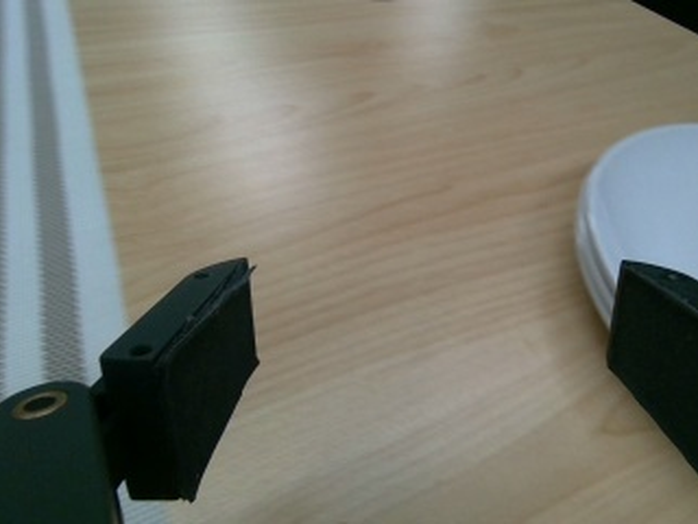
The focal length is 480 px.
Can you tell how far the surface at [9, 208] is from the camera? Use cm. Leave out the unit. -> 21.1
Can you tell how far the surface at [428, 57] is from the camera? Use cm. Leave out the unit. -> 33.1
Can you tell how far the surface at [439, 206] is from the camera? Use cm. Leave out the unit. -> 22.6
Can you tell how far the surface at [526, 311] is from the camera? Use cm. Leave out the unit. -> 18.6
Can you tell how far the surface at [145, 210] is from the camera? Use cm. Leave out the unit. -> 21.5
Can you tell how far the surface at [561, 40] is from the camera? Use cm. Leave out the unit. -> 36.7
